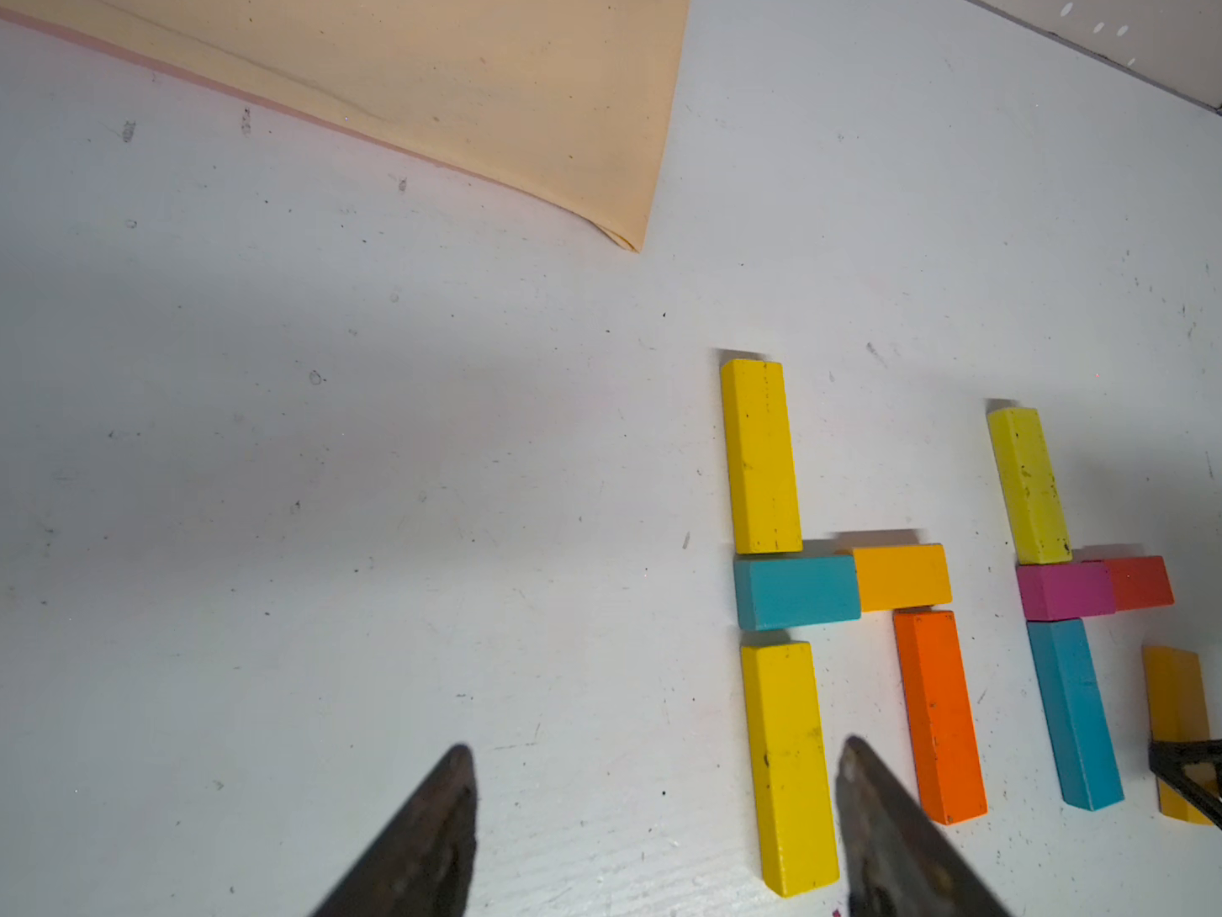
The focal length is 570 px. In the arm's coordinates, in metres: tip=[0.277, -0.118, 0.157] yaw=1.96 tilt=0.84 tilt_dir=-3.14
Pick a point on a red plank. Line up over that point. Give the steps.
Red plank: pixel (1140, 581)
Where the gripper would land: (511, 688)
Offset right in the picture ≈ 0.380 m
Offset up in the picture ≈ 0.045 m
Picture right, in the arm's axes = (cos(yaw), sin(yaw)) = (cos(1.96), sin(1.96)) = (-0.379, 0.925)
Picture up, in the arm's axes = (-sin(yaw), cos(yaw)) = (-0.925, -0.379)
Move = offset right × picture right + offset up × picture up = 0.380 × (-0.379, 0.925) + 0.045 × (-0.925, -0.379) = (-0.186, 0.334) m
New position = tip + move = (0.277, -0.118) + (-0.186, 0.334) = (0.091, 0.216) m
Length of the move = √((-0.186)² + 0.334²) = 0.382 m
Already lined up (within 0.02 m)? 0.382 ≥ 0.02, so no
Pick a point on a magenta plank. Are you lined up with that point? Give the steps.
Magenta plank: pixel (1063, 589)
Where the gripper would land: (511, 688)
Offset right in the picture ≈ 0.309 m
Offset up in the picture ≈ 0.040 m
Picture right, in the arm's axes = (cos(yaw), sin(yaw)) = (cos(1.96), sin(1.96)) = (-0.379, 0.925)
Picture up, in the arm's axes = (-sin(yaw), cos(yaw)) = (-0.925, -0.379)
Move = offset right × picture right + offset up × picture up = 0.309 × (-0.379, 0.925) + 0.040 × (-0.925, -0.379) = (-0.154, 0.271) m
New position = tip + move = (0.277, -0.118) + (-0.154, 0.271) = (0.123, 0.153) m
Length of the move = √((-0.154)² + 0.271²) = 0.312 m
Lined up (within 0.02 m)? 0.312 ≥ 0.02, so no
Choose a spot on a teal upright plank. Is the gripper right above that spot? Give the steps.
Teal upright plank: pixel (1073, 709)
Where the gripper would land: (511, 688)
Offset right in the picture ≈ 0.302 m
Offset up in the picture ≈ -0.021 m
Picture right, in the arm's axes = (cos(yaw), sin(yaw)) = (cos(1.96), sin(1.96)) = (-0.379, 0.925)
Picture up, in the arm's axes = (-sin(yaw), cos(yaw)) = (-0.925, -0.379)
Move = offset right × picture right + offset up × picture up = 0.302 × (-0.379, 0.925) + (-0.021) × (-0.925, -0.379) = (-0.095, 0.287) m
New position = tip + move = (0.277, -0.118) + (-0.095, 0.287) = (0.182, 0.169) m
Length of the move = √((-0.095)² + 0.287²) = 0.302 m
Lined up (within 0.02 m)? 0.302 ≥ 0.02, so no
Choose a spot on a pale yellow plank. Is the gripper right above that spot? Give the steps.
Pale yellow plank: pixel (1027, 483)
Where the gripper would land: (511, 688)
Offset right in the picture ≈ 0.294 m
Offset up in the picture ≈ 0.098 m
Picture right, in the arm's axes = (cos(yaw), sin(yaw)) = (cos(1.96), sin(1.96)) = (-0.379, 0.925)
Picture up, in the arm's axes = (-sin(yaw), cos(yaw)) = (-0.925, -0.379)
Move = offset right × picture right + offset up × picture up = 0.294 × (-0.379, 0.925) + 0.098 × (-0.925, -0.379) = (-0.202, 0.235) m
New position = tip + move = (0.277, -0.118) + (-0.202, 0.235) = (0.075, 0.117) m
Length of the move = √((-0.202)² + 0.235²) = 0.310 m
Lined up (within 0.02 m)? 0.310 ≥ 0.02, so no
